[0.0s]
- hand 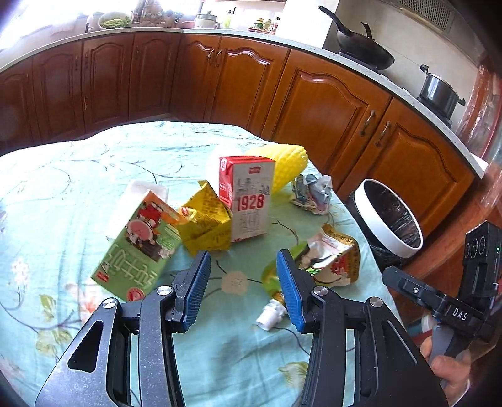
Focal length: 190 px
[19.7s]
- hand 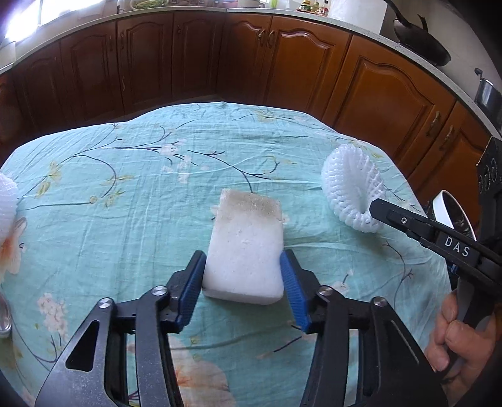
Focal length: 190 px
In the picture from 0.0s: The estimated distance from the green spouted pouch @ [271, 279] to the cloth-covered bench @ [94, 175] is 27.1 cm.
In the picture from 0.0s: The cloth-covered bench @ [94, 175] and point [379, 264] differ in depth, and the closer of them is the cloth-covered bench @ [94, 175].
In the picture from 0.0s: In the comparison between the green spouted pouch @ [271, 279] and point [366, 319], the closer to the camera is point [366, 319].
